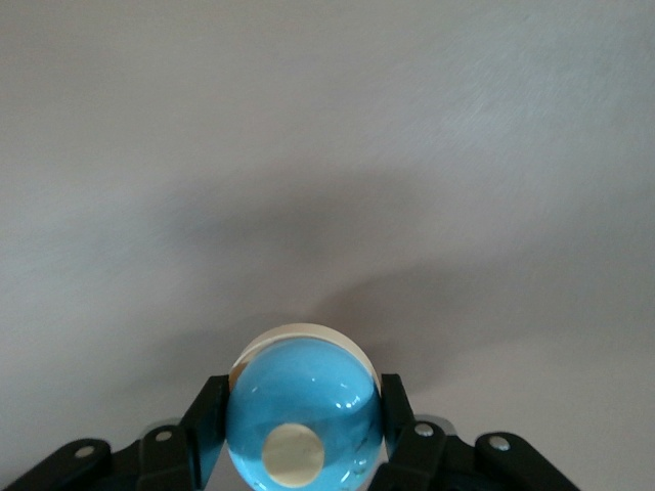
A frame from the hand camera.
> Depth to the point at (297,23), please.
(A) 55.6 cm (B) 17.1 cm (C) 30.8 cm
(B) 17.1 cm
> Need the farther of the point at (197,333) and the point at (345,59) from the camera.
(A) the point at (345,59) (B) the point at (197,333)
(B) the point at (197,333)
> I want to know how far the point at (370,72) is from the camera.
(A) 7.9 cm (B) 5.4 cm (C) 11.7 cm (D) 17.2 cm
(D) 17.2 cm
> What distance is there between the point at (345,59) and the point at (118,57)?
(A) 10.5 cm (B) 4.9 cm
(A) 10.5 cm
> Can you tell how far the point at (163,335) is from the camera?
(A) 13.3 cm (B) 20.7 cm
(B) 20.7 cm
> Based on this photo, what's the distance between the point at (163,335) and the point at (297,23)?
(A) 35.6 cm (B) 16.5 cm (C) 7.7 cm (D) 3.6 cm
(B) 16.5 cm
